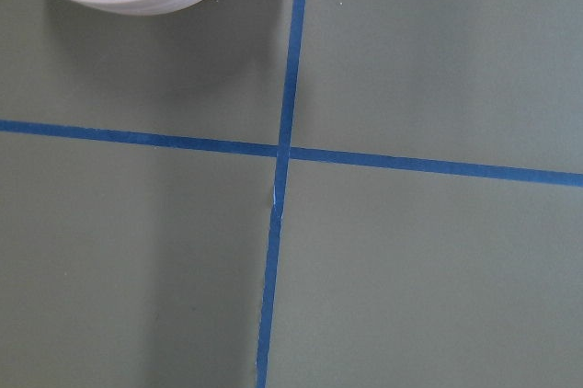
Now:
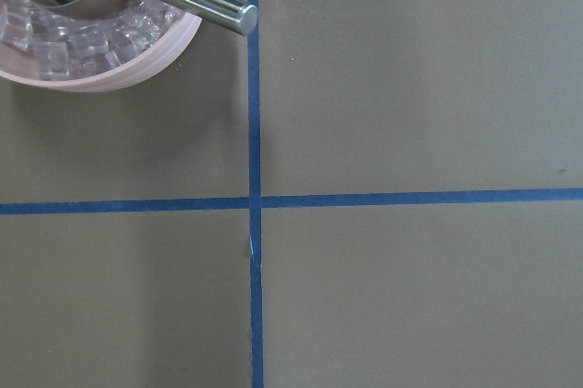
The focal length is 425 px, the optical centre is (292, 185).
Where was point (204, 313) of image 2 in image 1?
[220, 256]
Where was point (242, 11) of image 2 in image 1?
out of view
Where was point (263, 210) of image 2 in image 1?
[290, 160]
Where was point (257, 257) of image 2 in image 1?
[279, 208]
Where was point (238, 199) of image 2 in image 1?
[266, 147]
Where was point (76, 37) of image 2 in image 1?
out of view
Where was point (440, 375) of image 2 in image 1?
[447, 347]
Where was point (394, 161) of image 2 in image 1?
[434, 126]
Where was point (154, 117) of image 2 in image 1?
[188, 50]
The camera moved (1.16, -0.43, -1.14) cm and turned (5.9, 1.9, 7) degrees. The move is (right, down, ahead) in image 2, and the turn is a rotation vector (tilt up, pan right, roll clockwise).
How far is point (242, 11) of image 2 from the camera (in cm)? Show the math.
Match in image 1: out of view, so can't triangulate
Depth by eye ≈ 24.7 cm
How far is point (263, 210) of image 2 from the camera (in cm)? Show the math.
Match in image 1: (290, 160)
Lens distortion: small
With the camera's turn undone = (290, 160) rotated by (-5.9, -1.9, -7) degrees = (276, 205)
Disparity in x = 276 - 263 = 13 px
Pixels from centre = 276 - 292 = -16 px
Depth = (focal length × move right - pixels from centre × move ahead) / disparity = (425 × 1.16 - (-16) × (-1.14)) / 13 = (493 - 18.24) / 13 = 474.76 / 13 = 36.5 cm
